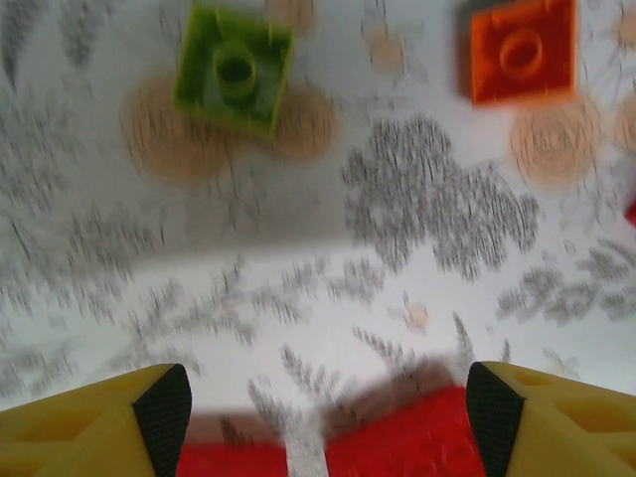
1. To bring the orange square brick at (522, 52) toward the green square brick at (234, 68), should the gripper drag it rightward in the image?
no
2. Seen from the camera, in which direction would pushing the green square brick at (234, 68) sideways first bring it nearer to the orange square brick at (522, 52): right or left?
right
